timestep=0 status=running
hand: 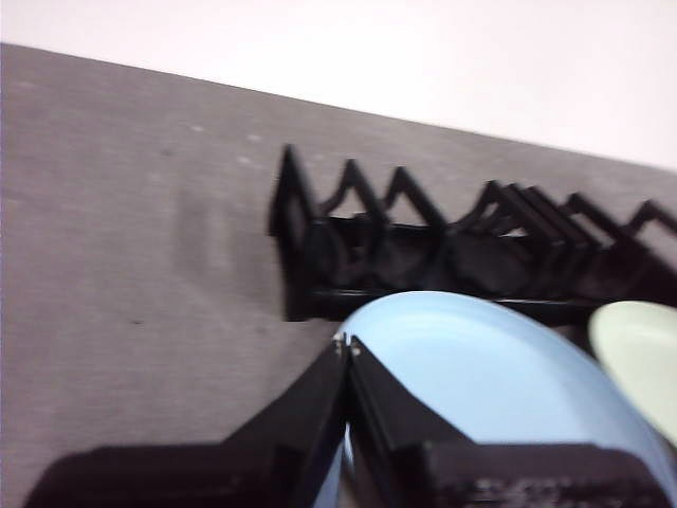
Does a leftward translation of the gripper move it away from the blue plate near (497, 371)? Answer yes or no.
yes
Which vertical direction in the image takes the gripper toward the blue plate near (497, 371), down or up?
down
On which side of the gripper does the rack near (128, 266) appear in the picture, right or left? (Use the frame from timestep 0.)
left
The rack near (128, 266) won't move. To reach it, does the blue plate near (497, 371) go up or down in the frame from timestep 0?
up
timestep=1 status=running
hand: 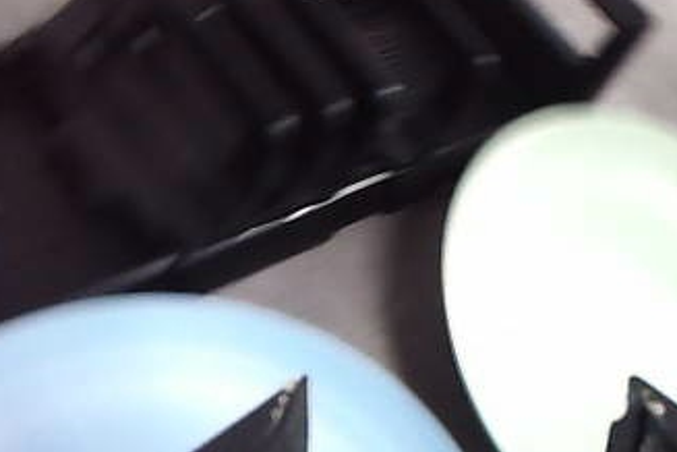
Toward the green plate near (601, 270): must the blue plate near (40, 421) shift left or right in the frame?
right
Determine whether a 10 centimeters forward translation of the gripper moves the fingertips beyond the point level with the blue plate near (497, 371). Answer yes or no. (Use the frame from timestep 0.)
no
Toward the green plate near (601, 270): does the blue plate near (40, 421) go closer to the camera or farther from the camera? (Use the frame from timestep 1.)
farther
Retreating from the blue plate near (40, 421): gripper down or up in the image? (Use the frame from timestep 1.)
up
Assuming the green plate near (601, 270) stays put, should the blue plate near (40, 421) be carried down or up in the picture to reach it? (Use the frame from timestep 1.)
up
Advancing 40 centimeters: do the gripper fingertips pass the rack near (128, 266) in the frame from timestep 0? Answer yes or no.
yes
